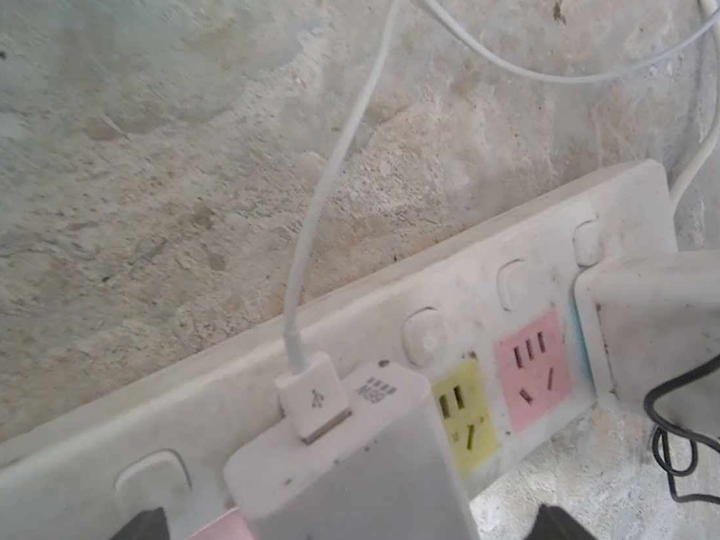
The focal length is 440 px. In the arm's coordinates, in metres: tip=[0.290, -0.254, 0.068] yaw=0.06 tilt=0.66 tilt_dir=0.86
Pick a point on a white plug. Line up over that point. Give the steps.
White plug: pixel (357, 508)
Where the gripper would land: (354, 522)
Gap right in the image: about -0.001 m
Gap up in the image: about 0.004 m
Image right, in the arm's axes = (cos(yaw), sin(yaw)) = (cos(0.06), sin(0.06)) = (0.998, 0.060)
Image up, in the arm's axes = (-sin(yaw), cos(yaw)) = (-0.060, 0.998)
Move = gap right * image right + gap up * image up = -0.001 * (0.998, 0.060) + 0.004 * (-0.060, 0.998) = (-0.001, 0.004) m
Target = tip + move = (0.290, -0.254) + (-0.001, 0.004) = (0.289, -0.250) m
Distance to move = sqrt((-0.001)^2 + 0.004^2) = 0.004 m
Lined up before the move (within 0.02 m)? 0.004 < 0.02, so yes
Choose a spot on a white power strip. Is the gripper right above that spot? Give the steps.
White power strip: pixel (458, 270)
Where the gripper would land: (354, 522)
Gap right in the image: about 0.050 m
Gap up in the image: about 0.051 m
Image right, in the arm's axes = (cos(yaw), sin(yaw)) = (cos(0.06), sin(0.06)) = (0.998, 0.060)
Image up, in the arm's axes = (-sin(yaw), cos(yaw)) = (-0.060, 0.998)
Move = gap right * image right + gap up * image up = 0.050 * (0.998, 0.060) + 0.051 * (-0.060, 0.998) = (0.047, 0.054) m
Target = tip + move = (0.290, -0.254) + (0.047, 0.054) = (0.337, -0.200) m
Distance to move = sqrt(0.047^2 + 0.054^2) = 0.072 m
Lined up (within 0.02 m)? 0.072 >= 0.02, so no
